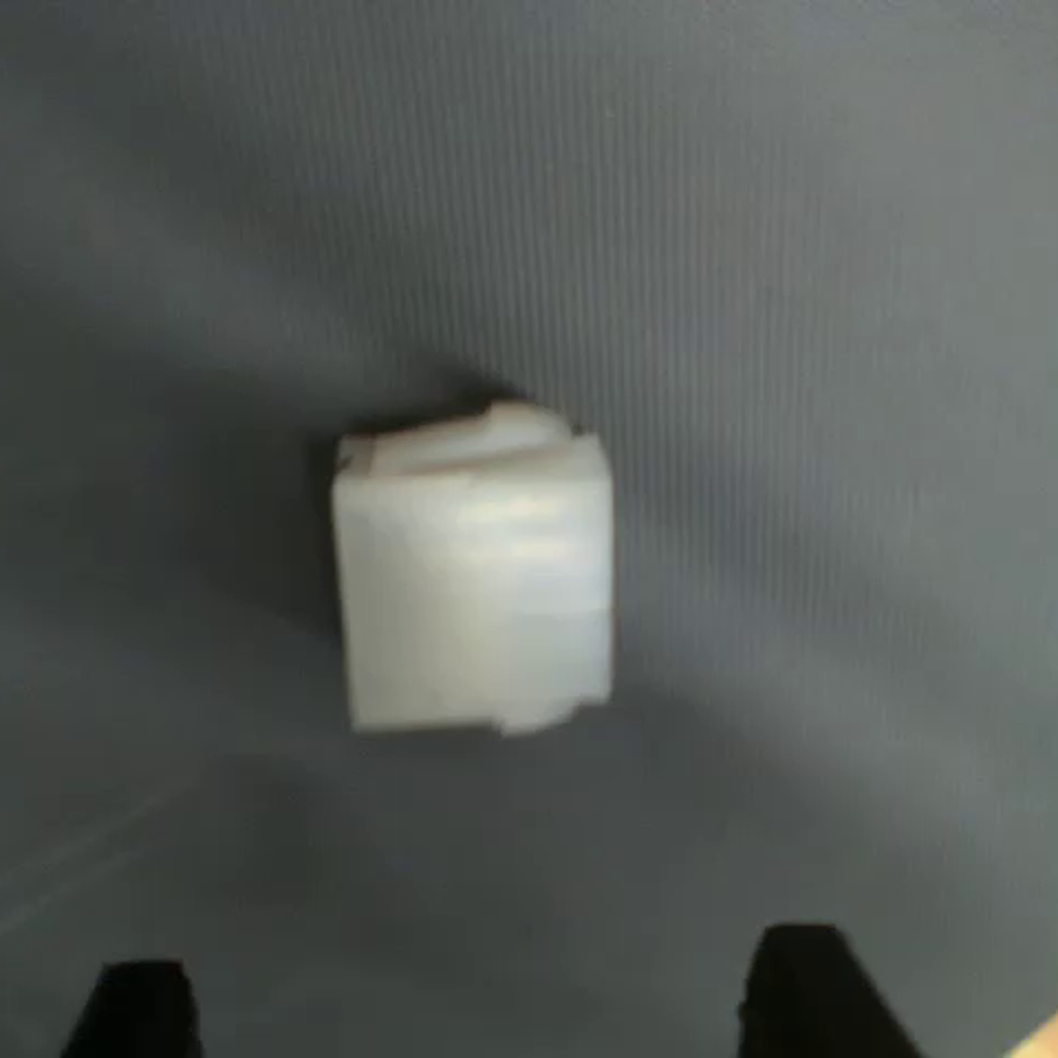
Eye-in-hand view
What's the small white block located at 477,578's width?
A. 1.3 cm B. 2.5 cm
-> B.
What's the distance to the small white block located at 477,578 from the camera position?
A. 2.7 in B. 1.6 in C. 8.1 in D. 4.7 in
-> D.
